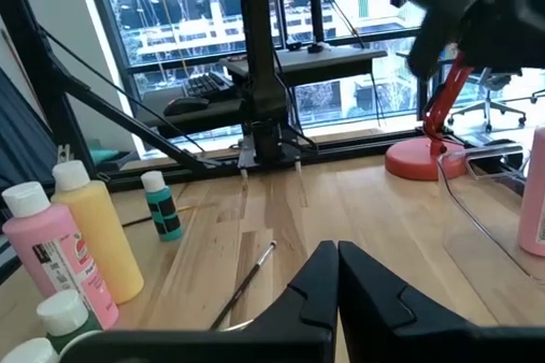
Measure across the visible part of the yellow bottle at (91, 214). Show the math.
Physical size ≈ 16.3 cm
Endpoints: (60, 164), (139, 290)
Size in pixels = sqrt((139 - 60)^2 + (290 - 164)^2) = 149 px
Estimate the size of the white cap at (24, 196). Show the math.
Physical size ≈ 2.7 cm
Endpoints: (19, 185), (33, 214)
Size in pixels = sqrt((33 - 19)^2 + (214 - 185)^2) = 32 px
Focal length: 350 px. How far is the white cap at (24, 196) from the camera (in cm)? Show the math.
Depth = focal length * physical size / size in pixels = 350 * 2.7 / 32 = 29.5 cm
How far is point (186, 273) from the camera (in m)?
0.43
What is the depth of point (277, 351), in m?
0.03
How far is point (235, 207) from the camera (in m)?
0.57
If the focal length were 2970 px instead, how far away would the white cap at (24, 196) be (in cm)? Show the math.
Depth = focal length * physical size / size in pixels = 2970 * 2.7 / 32 = 250.6 cm
